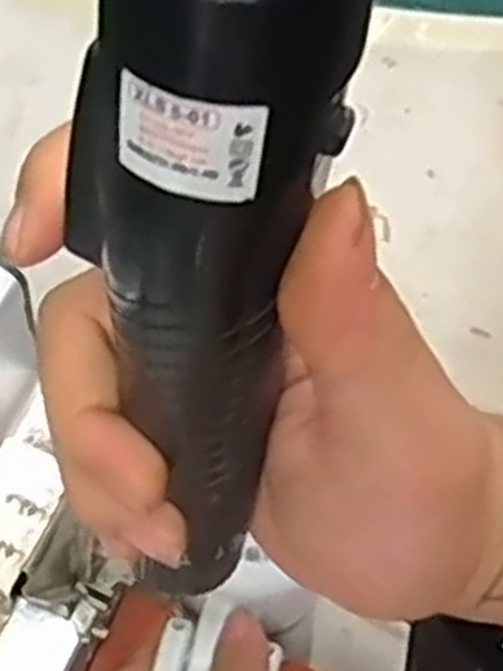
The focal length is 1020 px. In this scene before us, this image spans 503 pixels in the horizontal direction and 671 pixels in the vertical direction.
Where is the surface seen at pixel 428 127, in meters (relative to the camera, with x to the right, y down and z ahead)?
(0.089, -0.106, 0.534)

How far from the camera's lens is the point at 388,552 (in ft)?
0.66

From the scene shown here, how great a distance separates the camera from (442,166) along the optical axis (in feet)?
1.70

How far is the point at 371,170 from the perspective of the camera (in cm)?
51.0

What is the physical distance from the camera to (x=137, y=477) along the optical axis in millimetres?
212

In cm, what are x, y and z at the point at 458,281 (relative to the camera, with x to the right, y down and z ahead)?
(9.3, -2.4, 47.7)

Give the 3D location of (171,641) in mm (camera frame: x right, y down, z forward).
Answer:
(-26, 99, 326)

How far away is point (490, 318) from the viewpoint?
1.530ft

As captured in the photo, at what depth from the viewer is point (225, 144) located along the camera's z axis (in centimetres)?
14.2

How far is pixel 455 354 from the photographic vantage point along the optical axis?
458 millimetres

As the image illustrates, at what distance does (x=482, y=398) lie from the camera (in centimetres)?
44.7

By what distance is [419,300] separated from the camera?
0.47 m
